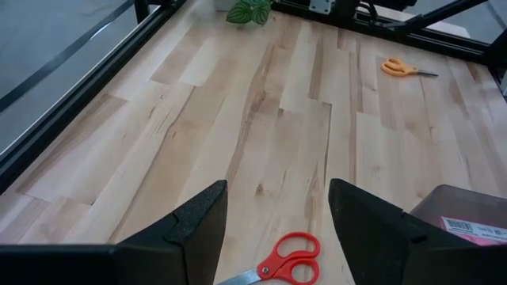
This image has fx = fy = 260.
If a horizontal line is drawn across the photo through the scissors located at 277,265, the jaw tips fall above it.
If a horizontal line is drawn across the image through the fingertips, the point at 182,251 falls below it.
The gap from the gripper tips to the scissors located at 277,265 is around 8 inches.
